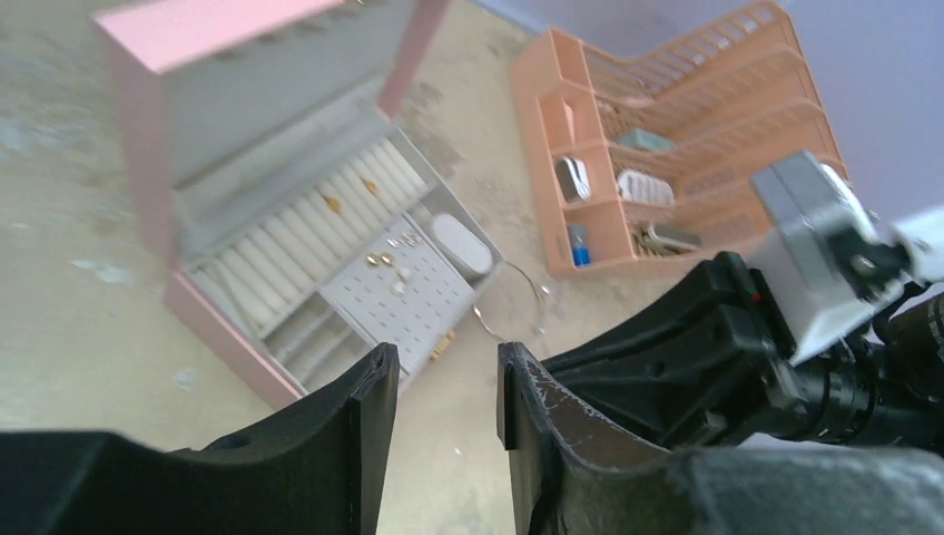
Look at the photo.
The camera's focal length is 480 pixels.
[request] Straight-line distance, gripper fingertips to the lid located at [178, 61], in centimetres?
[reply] Something like 14.7 cm.
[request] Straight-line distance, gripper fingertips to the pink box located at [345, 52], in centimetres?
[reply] Something like 24.5 cm.
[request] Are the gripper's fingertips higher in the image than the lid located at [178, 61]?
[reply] No.
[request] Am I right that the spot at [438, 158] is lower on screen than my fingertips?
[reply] No.
